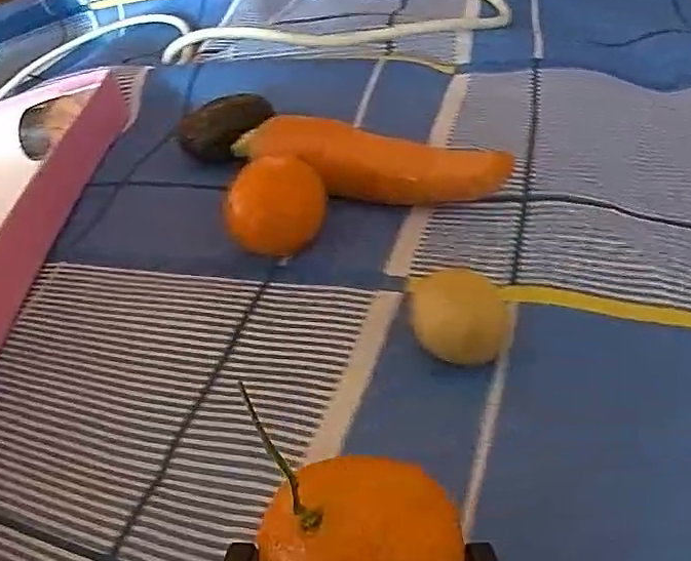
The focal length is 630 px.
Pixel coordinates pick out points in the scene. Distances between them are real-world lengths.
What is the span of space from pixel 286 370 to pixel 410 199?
0.265 ft

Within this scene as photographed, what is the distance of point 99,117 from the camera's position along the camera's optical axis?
0.951ft

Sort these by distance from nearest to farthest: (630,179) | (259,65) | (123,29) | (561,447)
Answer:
(561,447), (630,179), (259,65), (123,29)

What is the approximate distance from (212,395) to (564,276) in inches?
4.39

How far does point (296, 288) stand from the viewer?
0.204m

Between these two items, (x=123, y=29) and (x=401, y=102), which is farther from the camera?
(x=123, y=29)

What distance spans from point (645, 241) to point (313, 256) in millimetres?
112

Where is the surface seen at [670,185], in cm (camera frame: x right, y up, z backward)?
(12.0, 4.0, -21.3)

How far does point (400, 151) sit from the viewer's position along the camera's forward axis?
22.1 centimetres

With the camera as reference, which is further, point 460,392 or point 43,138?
point 43,138

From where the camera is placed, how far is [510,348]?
0.170 m

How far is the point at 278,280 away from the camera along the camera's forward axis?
20.8cm

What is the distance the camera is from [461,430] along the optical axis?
153mm

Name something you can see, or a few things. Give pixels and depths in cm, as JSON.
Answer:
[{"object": "small yellowish fruit", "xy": [461, 316], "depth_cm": 16.0}, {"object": "carrot", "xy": [387, 157], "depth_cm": 22.1}, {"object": "dark round fruit", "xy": [223, 125], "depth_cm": 26.1}]

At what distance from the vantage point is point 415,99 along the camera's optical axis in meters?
0.279

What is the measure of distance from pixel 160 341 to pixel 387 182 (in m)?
0.094

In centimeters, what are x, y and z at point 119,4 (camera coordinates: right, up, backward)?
(-18.9, 24.2, -47.9)

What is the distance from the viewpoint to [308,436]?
0.158 meters
